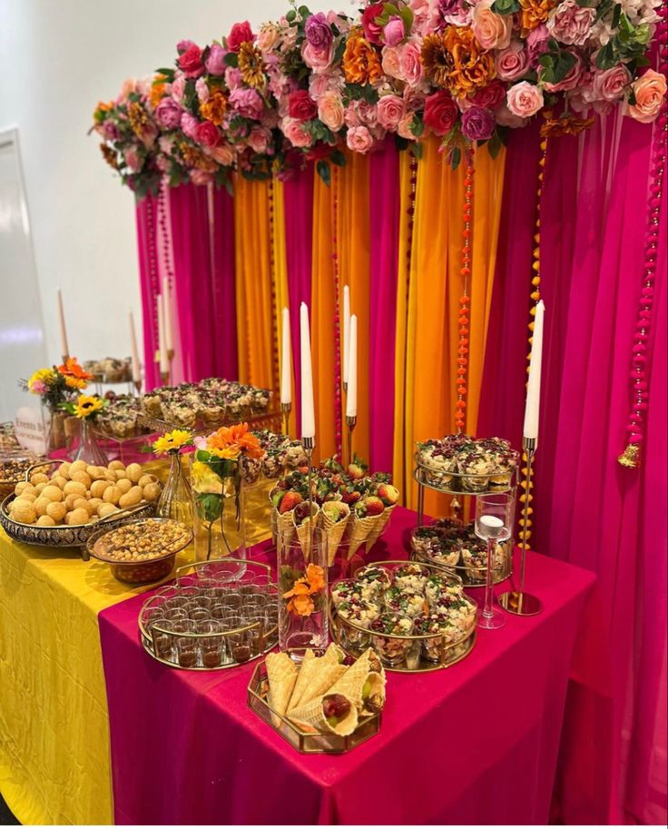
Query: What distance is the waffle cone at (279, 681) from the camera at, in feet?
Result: 4.4 ft
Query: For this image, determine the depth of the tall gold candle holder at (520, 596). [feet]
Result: 5.3 ft
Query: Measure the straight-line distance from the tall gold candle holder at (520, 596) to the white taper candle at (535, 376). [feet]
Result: 1.3 ft
